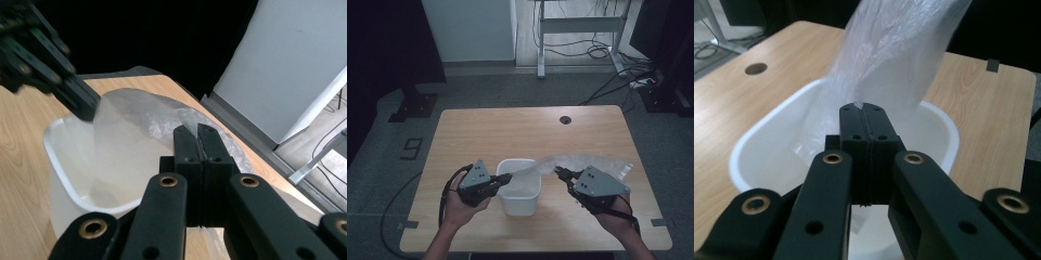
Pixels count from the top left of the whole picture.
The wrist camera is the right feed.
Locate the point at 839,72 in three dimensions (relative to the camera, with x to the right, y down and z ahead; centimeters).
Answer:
(-1.7, -3.4, 13.8)

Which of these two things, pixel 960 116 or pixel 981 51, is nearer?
pixel 960 116

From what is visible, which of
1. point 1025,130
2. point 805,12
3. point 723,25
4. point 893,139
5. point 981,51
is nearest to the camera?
point 893,139

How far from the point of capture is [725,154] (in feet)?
1.10

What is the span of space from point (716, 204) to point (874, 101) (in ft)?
0.89

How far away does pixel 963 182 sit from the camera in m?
0.31

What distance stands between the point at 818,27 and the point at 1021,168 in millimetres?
566

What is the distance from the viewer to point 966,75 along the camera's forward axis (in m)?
0.48

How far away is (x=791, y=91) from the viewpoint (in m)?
0.44

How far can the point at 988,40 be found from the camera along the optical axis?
112.7 centimetres

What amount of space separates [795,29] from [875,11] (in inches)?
23.44

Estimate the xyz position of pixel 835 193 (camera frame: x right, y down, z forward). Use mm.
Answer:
(-8, 17, 61)

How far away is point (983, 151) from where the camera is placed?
34.8cm

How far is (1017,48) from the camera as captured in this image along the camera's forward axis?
112.5 cm

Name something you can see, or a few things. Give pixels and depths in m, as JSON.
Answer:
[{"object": "bin", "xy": [762, 141], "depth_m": 0.164}, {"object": "bag", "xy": [893, 49], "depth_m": 0.116}]

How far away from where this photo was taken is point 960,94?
17.16 inches

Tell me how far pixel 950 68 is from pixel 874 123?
0.44 meters

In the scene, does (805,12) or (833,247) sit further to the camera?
(805,12)
